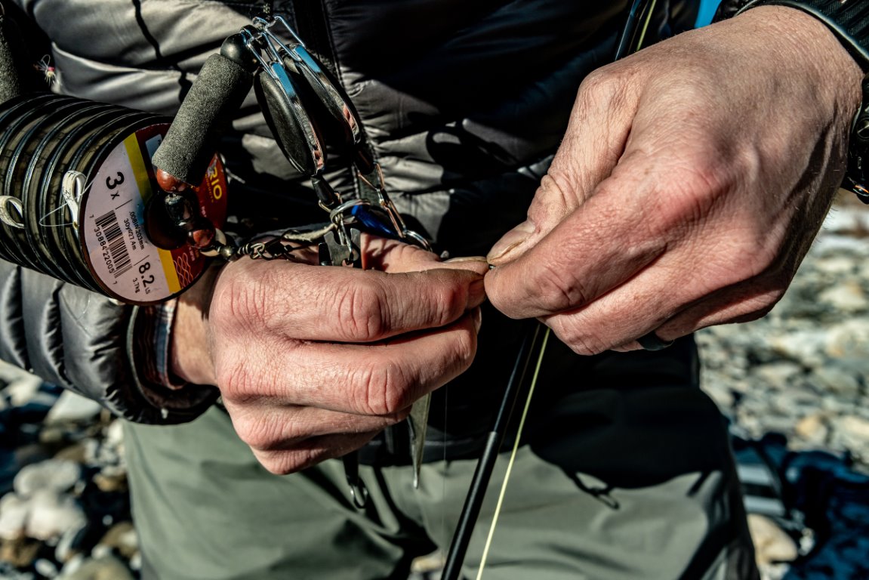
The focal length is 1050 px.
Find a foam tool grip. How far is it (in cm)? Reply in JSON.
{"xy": [205, 116], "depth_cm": 31.8}
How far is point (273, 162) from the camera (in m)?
0.383
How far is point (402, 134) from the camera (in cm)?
37.3
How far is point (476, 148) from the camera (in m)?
0.380
